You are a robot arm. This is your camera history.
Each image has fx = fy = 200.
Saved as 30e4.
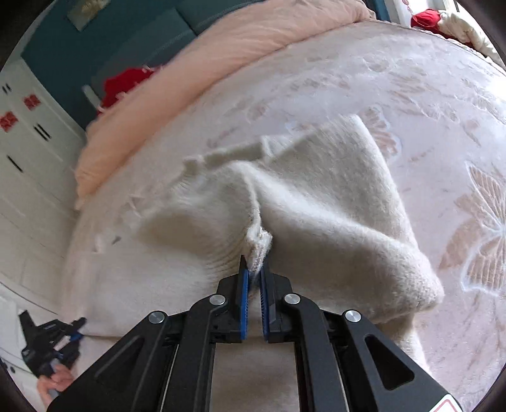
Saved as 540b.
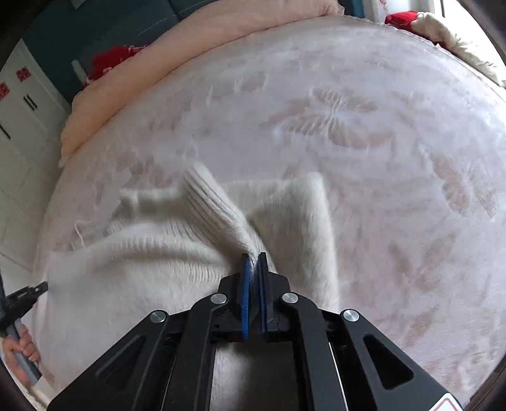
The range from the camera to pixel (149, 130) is 32cm.
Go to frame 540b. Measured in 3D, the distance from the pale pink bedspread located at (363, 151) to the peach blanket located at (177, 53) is 90cm.
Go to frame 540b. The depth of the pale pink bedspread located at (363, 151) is 15cm.
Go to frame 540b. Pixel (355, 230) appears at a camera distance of 13cm.
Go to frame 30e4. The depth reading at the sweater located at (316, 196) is 14cm.
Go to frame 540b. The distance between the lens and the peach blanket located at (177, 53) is 59cm.
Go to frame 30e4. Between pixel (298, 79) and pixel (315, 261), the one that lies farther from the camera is pixel (298, 79).
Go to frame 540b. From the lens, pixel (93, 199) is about 28cm away.
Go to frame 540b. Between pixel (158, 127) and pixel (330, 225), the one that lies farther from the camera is pixel (158, 127).
